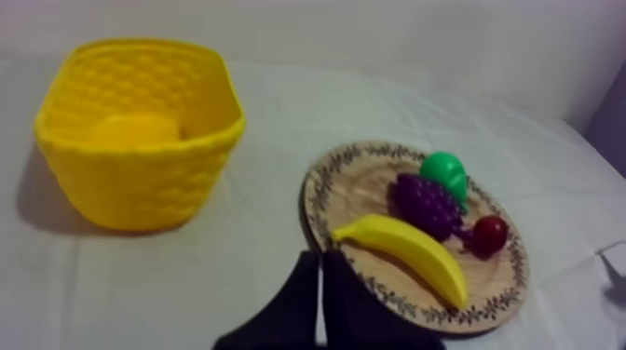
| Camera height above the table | 28.1cm. |
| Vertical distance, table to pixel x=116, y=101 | 2.8cm. |
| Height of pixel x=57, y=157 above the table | 9.8cm. |
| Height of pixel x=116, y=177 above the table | 8.6cm. |
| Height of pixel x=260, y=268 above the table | 0.0cm. |
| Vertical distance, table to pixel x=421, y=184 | 4.5cm. |
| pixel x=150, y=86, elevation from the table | 4.5cm. |
